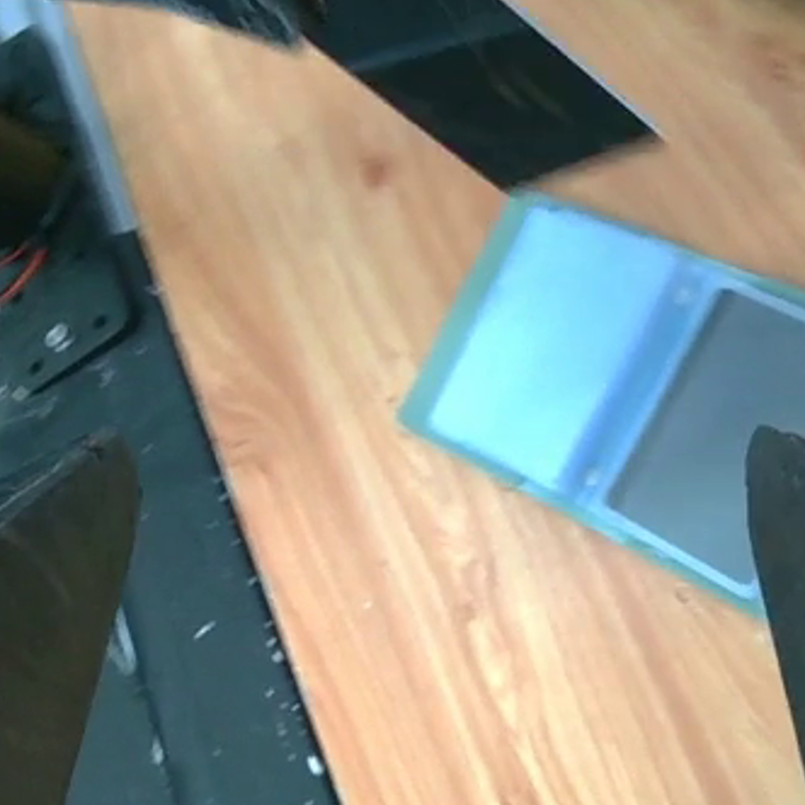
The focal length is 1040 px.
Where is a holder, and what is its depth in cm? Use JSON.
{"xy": [563, 338], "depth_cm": 37.7}
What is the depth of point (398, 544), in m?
0.39
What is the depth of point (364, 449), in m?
0.41
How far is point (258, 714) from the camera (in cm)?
39.5
